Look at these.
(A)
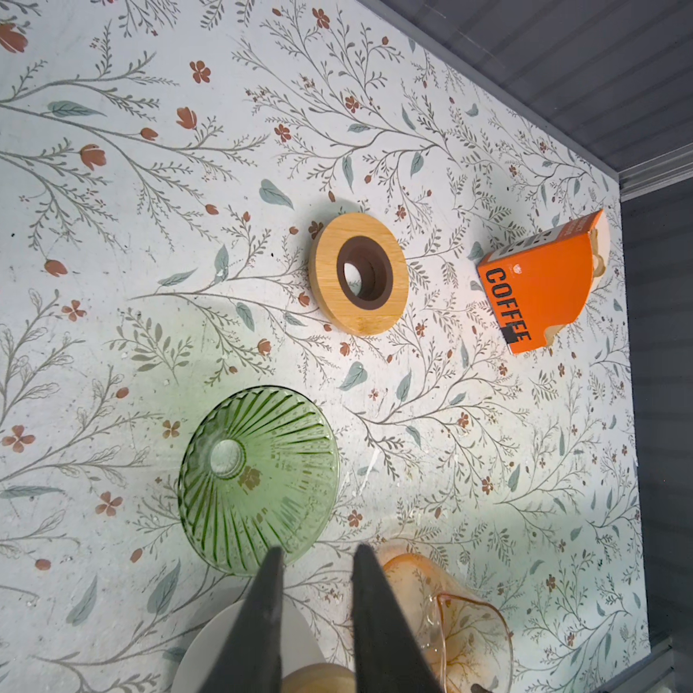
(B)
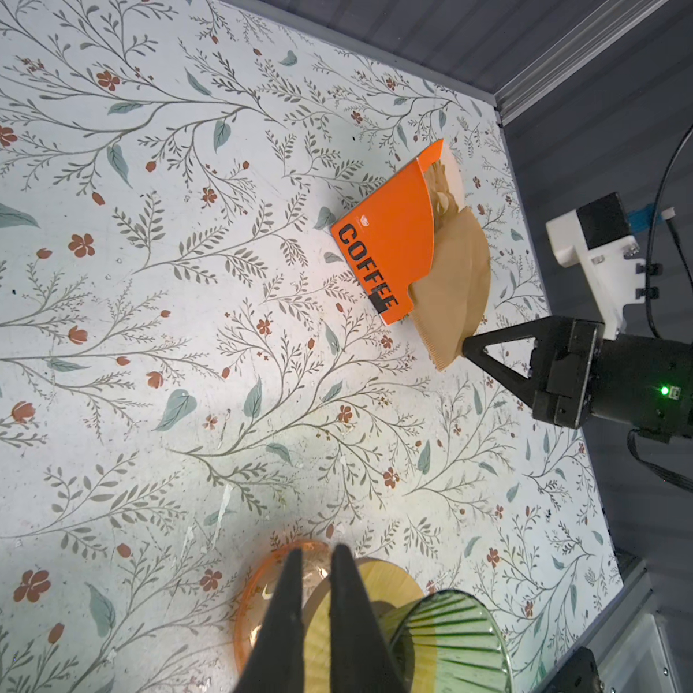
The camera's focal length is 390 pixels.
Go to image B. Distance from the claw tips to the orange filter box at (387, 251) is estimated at 12 inches.
